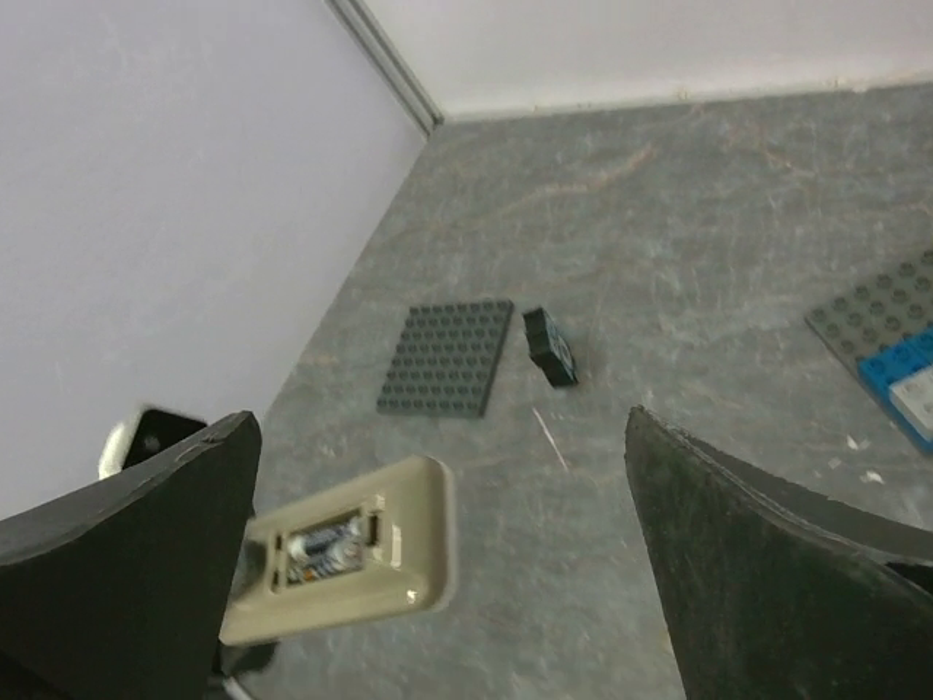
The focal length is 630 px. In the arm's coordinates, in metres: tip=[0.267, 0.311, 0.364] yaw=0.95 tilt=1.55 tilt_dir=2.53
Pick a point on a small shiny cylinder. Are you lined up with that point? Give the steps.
Small shiny cylinder: at (321, 546)
Spot straight below the gripper: (737, 675)
Offset right in the picture ≈ -0.083 m
Offset up in the picture ≈ 0.004 m
Picture right, in the arm's axes = (cos(yaw), sin(yaw)) = (cos(0.95), sin(0.95)) = (0.582, 0.813)
Picture up, in the arm's axes = (-sin(yaw), cos(yaw)) = (-0.813, 0.582)
Move = offset right × picture right + offset up × picture up = -0.083 × (0.582, 0.813) + 0.004 × (-0.813, 0.582) = (-0.052, -0.065) m
Target = tip + move = (0.267, 0.311) + (-0.052, -0.065) = (0.215, 0.246) m
Length of the move = √((-0.052)² + (-0.065)²) = 0.083 m
Lined up (within 0.02 m)? 0.083 ≥ 0.02, so no
